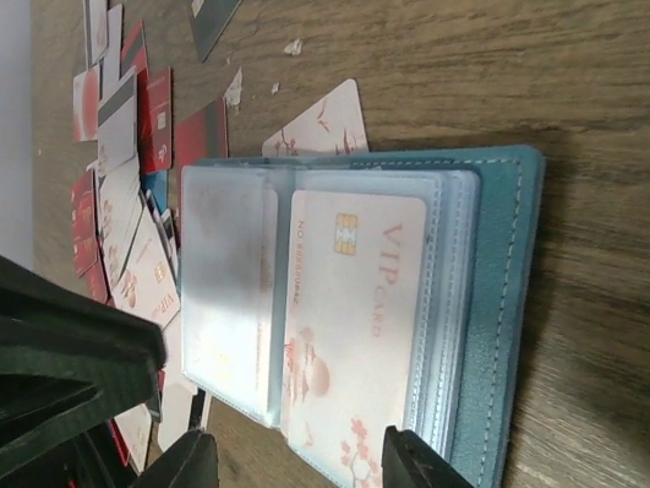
length estimate for the white VIP card at (358, 243) ... 8.5 cm
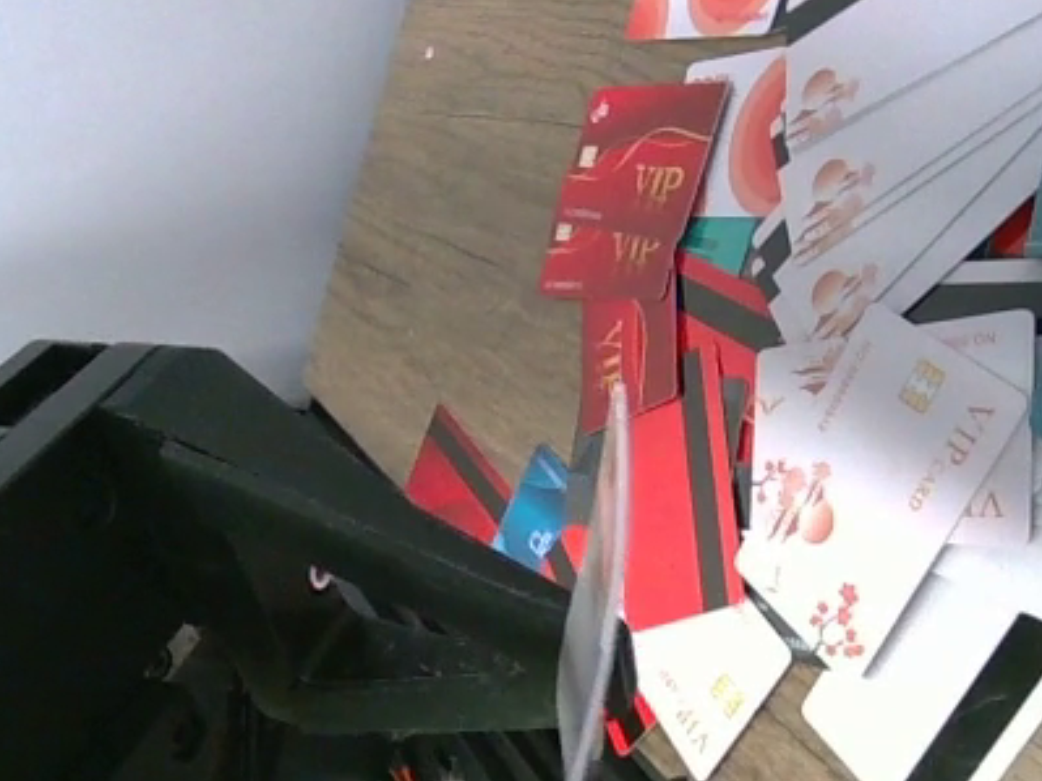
length estimate for the pale VIP card at (912, 424) ... 8.3 cm
